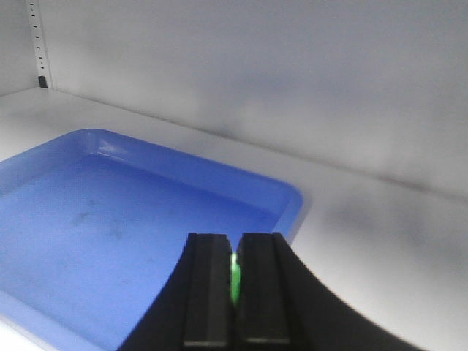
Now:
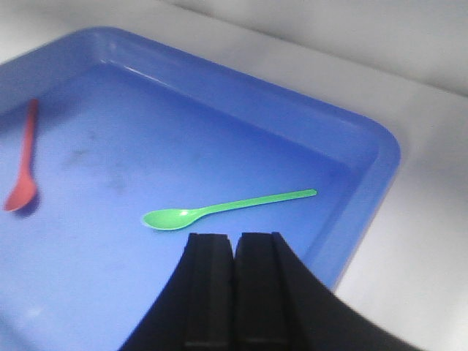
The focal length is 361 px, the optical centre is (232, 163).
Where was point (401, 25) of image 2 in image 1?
[299, 125]
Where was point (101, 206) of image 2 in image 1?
[106, 247]
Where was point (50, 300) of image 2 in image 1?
[80, 304]
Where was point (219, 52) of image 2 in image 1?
[178, 144]
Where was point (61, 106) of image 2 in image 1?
[63, 184]
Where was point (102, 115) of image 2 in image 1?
[96, 189]
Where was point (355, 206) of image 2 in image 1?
[274, 230]
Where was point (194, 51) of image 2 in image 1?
[158, 144]
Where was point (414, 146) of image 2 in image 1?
[313, 200]
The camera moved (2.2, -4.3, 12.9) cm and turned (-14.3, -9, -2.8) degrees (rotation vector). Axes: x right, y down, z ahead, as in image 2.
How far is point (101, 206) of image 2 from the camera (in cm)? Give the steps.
In image 1: (106, 247)
Lens distortion: small
Without the rotation = (106, 247) rotated by (14.3, 9, 2.8) degrees = (168, 149)
Disparity in x = 168 - 101 = 67 px
Pixels from centre = 168 - 232 = -64 px
Depth = (focal length × move right - pixels from centre × move ahead) / disparity = (361 × 2.2 - (-64) × 12.9) / 67 = (794.2 - (-825.6)) / 67 = 1619.8 / 67 = 24.2 cm
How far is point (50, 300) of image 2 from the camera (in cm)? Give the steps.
In image 1: (80, 304)
Lens distortion: small
Without the rotation = (80, 304) rotated by (14.3, 9, 2.8) degrees = (146, 198)
Disparity in y = 198 - 300 = -102 px
Pixels from centre = 198 - 163 = 35 px
Depth = (focal length × move down - pixels from centre × move ahead) / disparity = (361 × (-4.3) - 35 × 12.9) / (-102) = (-1552.3 - 451.5) / (-102) = -2003.8 / (-102) = 19.6 cm
